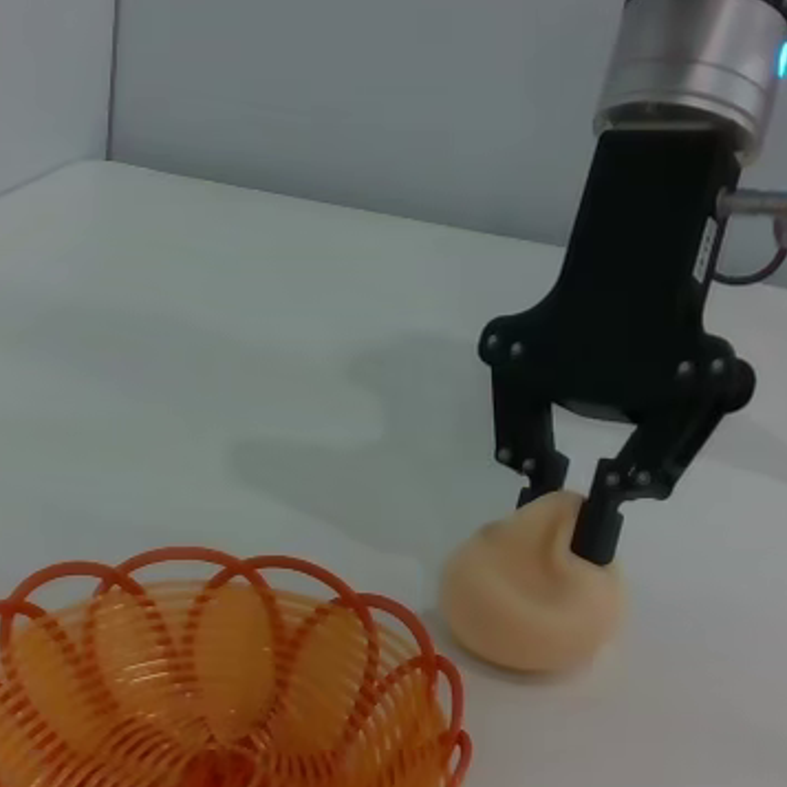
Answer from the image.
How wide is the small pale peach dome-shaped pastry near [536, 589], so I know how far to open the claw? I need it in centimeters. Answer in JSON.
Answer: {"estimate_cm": 5.3}
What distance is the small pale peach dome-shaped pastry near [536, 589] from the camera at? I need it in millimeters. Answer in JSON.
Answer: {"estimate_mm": 443}
